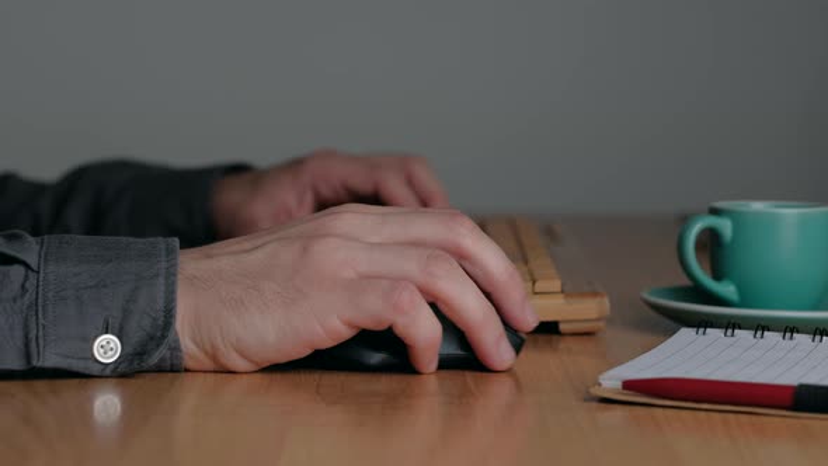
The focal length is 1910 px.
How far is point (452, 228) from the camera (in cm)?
93.7
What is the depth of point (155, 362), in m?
0.93
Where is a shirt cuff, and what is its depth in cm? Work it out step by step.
Pixel: (107, 303)
Edges: (37, 296), (174, 312)
Size in the image = sqrt((174 - 37)^2 + (312 - 296)^2) = 138 px
Real size ≈ 6.7 cm
Depth = focal length * real size / size in the image = 1910 * 6.7 / 138 = 92.7 cm
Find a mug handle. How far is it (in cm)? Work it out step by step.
Pixel: (693, 263)
Edges: (695, 216), (716, 296)
Size in the image = sqrt((716 - 695)^2 + (296 - 216)^2) = 83 px
Real size ≈ 4.6 cm
Depth = focal length * real size / size in the image = 1910 * 4.6 / 83 = 105.9 cm
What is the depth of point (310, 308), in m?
0.91
